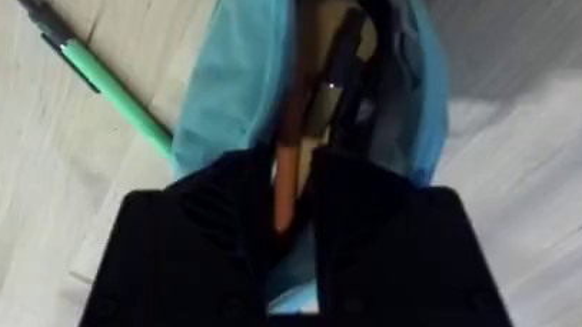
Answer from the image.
### Compared with the point at (512, 149), is the point at (62, 187) closer to the camera?
No.

### depth from camera for the point at (75, 109)
[centimeters] No need to be exact.
31 cm.

### Measure the straight-line distance from the point at (133, 39) to the point at (512, 149). [centimeters] No need to be exact.
20 cm.

### How far is it from the point at (495, 224) over to the point at (137, 23)? [centimeters] No need to be exact.
22 cm.

### Range to the point at (495, 224)? [centimeters] No need to be exact.
29 cm.

### Let me know the depth of the point at (133, 39). [centimeters] No need to be exact.
27 cm.

### I'd like the distance from the camera to the point at (137, 23). [centimeters] No need to be exact.
27 cm.

